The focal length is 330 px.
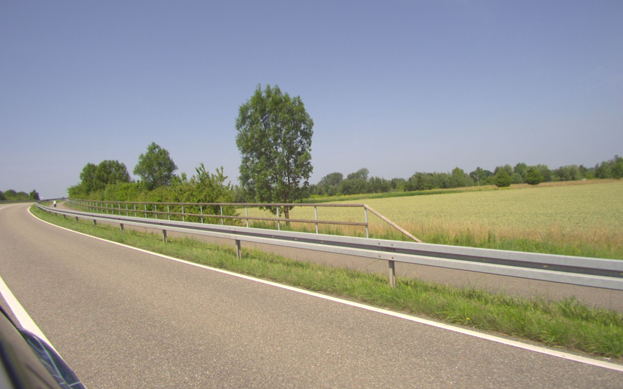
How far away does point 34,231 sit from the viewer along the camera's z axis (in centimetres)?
1469

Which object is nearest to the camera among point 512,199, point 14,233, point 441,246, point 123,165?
point 441,246

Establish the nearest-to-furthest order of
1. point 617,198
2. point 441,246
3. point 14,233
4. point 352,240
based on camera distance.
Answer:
point 441,246, point 352,240, point 14,233, point 617,198

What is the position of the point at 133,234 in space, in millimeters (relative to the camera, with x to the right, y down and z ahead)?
(-6378, 1392, 11608)

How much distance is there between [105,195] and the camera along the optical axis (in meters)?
32.9

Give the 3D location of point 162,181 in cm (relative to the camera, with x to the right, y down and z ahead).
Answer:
(-1193, -98, 2588)

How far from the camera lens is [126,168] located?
37133 millimetres

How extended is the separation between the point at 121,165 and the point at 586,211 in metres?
42.0

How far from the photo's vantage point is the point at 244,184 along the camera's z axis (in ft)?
50.7

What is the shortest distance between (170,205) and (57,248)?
13.5 meters

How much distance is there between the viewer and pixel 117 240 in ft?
36.1

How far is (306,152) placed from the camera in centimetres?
1369

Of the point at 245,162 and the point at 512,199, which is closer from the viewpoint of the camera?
the point at 245,162

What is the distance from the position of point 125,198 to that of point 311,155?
71.5ft

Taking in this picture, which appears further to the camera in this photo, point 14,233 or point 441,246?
point 14,233

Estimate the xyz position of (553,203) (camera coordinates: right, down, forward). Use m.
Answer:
(19.08, 0.71, 26.03)

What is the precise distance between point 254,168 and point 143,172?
1461 centimetres

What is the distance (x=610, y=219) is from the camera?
54.6ft

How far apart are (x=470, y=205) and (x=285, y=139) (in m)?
23.3

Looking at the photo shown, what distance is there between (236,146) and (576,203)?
25741 mm

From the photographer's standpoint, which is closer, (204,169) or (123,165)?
(204,169)

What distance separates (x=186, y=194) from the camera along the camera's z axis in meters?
18.9

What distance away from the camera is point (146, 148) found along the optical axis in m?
25.6
